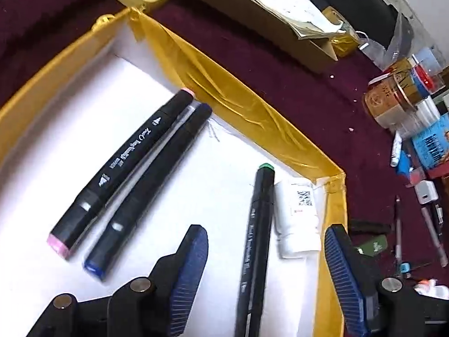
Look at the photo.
Prompt: Would the white bottle at (295,212) make it through a 5 centimetres-wide passage? Reply YES or NO.
Response: YES

Prompt: Guess how far the white bottle at (295,212) is from the lens. (Unit: cm)
Response: Roughly 19.9 centimetres from the viewpoint.

Prompt: What is the maximum extent of the white bottle at (295,212)? (Unit: cm)
Response: Around 6.2 centimetres, longest side.

